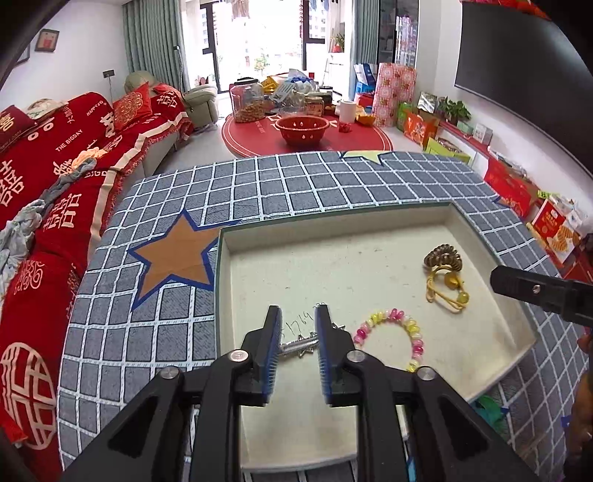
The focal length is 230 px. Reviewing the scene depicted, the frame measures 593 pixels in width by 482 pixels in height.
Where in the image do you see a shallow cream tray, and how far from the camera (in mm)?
(371, 237), 251 mm

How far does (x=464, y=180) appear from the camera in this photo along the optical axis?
36.5 centimetres

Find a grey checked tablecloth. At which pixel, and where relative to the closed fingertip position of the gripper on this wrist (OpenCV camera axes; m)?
(315, 185), offset (0.024, -0.135, 0.196)

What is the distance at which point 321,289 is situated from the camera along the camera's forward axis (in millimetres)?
209

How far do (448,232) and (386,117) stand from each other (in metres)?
2.435

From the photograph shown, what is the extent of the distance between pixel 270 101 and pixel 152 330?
1.203 m

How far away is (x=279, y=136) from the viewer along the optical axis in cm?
77.1

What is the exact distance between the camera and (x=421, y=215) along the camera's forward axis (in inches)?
10.03

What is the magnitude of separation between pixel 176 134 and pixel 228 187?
187.8 cm

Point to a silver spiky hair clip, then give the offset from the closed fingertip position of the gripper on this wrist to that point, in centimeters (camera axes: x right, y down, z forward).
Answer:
[300,345], offset (0.1, 3.7, 3.9)

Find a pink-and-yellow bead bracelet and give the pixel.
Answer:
(393,337)

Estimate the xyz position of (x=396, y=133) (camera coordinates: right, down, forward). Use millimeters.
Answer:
(1034, -1283, 2046)

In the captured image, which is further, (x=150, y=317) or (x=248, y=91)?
(x=248, y=91)

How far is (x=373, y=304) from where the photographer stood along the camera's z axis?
196mm

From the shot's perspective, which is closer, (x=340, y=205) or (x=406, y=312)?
(x=406, y=312)

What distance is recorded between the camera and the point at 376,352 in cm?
16.5

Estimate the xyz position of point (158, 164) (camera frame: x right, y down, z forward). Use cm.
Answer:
(-101.8, -64.7, 133.1)

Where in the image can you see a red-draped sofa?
[56,156]

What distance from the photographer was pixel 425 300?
19.6 centimetres

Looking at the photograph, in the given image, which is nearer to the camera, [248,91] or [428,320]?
[428,320]

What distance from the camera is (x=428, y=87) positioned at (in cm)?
177.4

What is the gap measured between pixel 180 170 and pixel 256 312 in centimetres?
34.1
